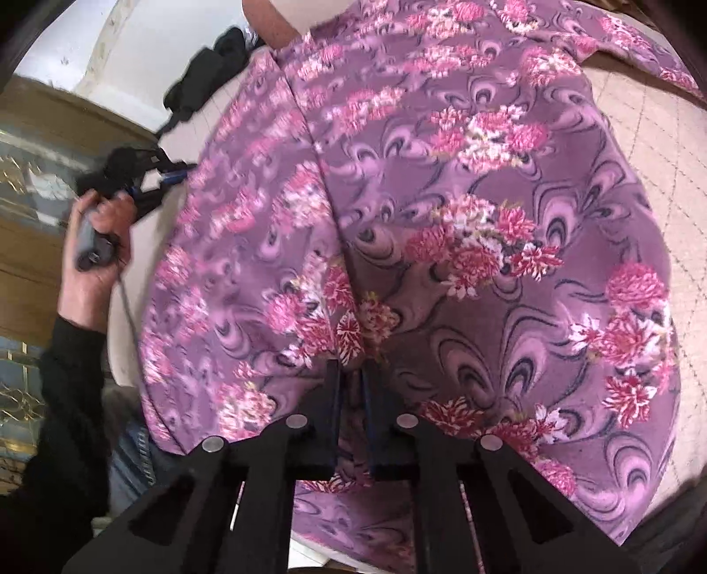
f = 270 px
<question>distance the point at (456, 182) and the point at (456, 395)
(in cm) A rough figure will do.</question>
<answer>Somewhere around 11cm.</answer>
<question>Depth-wise, how much farther is the point at (456, 182) than the point at (392, 409) in cm? A rough figure will do.</question>
<answer>Close to 4cm.</answer>
<question>Quick one: depth of the point at (441, 330) in cm? A rough figure will do.</question>
<answer>Roughly 12cm from the viewpoint.</answer>
<question>Please report the distance between the lens and the point at (439, 162). (in cm) A rough figure will do.</question>
<answer>Depth: 14cm.</answer>
<question>Which one is closer up, the point at (469, 230) or the point at (416, 99)?</question>
<answer>The point at (469, 230) sits closer.</answer>
<question>I want to know how far the point at (456, 395) is from the camera. (in cm) A rough figure will do.</question>
<answer>About 11cm from the camera.</answer>
<question>what is distance between the point at (416, 99) and the point at (469, 230)
(in cm) A rough figure will do.</question>
<answer>It's about 11cm.</answer>
